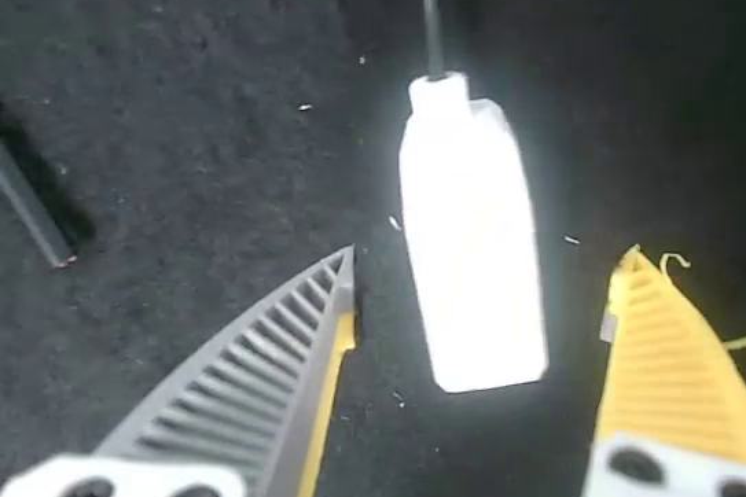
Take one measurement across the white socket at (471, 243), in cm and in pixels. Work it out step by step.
Real span ≈ 6.3 cm
Edge pixels: (443, 79), (497, 387)
Span in the image = √((497 - 443)² + (387 - 79)²) = 313 px
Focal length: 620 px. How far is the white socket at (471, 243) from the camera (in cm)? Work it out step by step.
Depth = focal length · real span / span in the image = 620 · 6.3 / 313 = 12.5 cm
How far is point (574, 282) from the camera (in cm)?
14.3
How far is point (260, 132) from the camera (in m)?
0.131
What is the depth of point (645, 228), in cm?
13.8
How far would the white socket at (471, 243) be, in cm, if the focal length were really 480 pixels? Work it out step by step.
Depth = focal length · real span / span in the image = 480 · 6.3 / 313 = 9.7 cm
